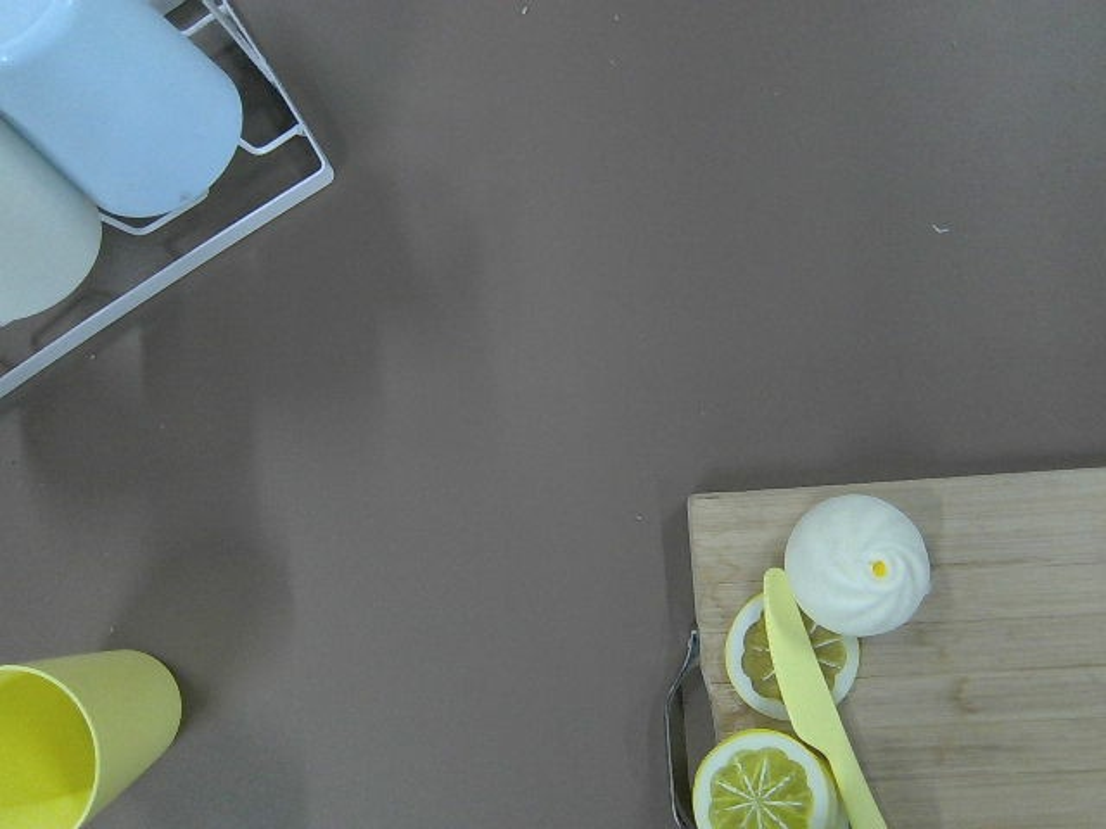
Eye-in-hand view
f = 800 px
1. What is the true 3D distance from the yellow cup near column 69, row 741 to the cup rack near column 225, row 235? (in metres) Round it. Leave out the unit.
0.25
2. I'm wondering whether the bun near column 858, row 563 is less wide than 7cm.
Yes
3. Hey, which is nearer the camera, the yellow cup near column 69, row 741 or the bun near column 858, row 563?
bun
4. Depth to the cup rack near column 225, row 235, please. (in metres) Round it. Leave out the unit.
0.40
